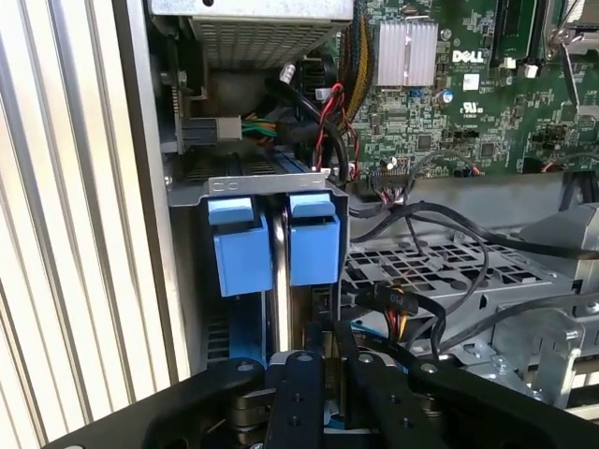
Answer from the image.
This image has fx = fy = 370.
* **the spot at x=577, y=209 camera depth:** 257mm
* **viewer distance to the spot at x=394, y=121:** 282mm
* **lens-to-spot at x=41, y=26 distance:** 240mm
